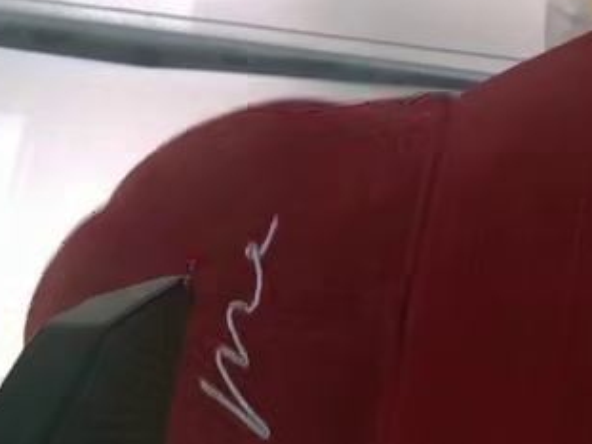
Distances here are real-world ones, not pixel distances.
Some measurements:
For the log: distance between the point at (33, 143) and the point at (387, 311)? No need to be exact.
91 cm

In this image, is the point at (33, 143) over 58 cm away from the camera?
yep

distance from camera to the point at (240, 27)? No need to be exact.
98 cm

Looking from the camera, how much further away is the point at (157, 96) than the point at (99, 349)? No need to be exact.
91 cm

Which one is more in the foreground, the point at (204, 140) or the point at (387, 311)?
the point at (387, 311)

